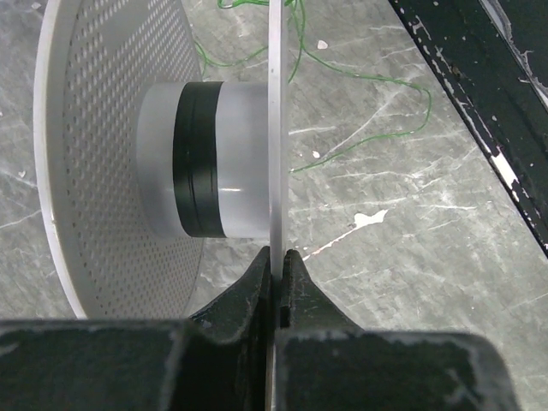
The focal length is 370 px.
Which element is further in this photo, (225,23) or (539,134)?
(225,23)

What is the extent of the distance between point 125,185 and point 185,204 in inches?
1.04

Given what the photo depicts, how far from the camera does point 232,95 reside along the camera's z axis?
165mm

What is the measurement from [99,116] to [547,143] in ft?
1.172

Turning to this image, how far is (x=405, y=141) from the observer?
0.349 meters

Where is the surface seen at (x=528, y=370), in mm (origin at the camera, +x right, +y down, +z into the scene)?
(247, 160, 338)

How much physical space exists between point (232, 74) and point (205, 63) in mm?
32

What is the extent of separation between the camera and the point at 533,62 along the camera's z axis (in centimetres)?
31.0

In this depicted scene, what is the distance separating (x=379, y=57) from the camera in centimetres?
34.8

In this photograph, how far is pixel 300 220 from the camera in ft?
1.255

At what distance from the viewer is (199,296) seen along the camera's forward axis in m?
0.419

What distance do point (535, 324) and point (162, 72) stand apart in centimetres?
38.2

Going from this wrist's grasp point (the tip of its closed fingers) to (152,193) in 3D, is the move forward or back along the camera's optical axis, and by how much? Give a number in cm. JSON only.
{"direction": "forward", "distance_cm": 2.1}

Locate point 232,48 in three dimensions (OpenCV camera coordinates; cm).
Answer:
(-4.2, -16.2, 38.5)

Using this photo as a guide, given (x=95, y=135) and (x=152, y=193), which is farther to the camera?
(x=152, y=193)

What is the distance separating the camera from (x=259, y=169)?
0.516ft

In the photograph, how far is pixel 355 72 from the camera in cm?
35.5

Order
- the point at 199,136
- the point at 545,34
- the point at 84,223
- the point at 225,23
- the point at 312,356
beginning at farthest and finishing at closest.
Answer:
the point at 225,23
the point at 545,34
the point at 199,136
the point at 84,223
the point at 312,356

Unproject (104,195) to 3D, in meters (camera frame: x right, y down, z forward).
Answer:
(-0.064, -0.004, 0.143)

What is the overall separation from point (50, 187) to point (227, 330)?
8.3 centimetres

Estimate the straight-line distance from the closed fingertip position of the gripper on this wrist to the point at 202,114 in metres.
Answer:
0.070

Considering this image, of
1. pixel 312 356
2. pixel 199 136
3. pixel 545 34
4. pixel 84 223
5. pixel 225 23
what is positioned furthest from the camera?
pixel 225 23

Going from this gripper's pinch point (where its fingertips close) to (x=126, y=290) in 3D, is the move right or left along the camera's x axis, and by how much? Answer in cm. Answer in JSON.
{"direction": "left", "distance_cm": 6.6}

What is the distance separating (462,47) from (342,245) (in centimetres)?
21.7

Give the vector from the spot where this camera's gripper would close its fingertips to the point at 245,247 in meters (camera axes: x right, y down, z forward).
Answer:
(-0.034, 0.027, 0.252)

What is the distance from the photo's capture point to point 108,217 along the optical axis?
14.7cm

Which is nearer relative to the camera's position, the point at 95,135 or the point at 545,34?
the point at 95,135
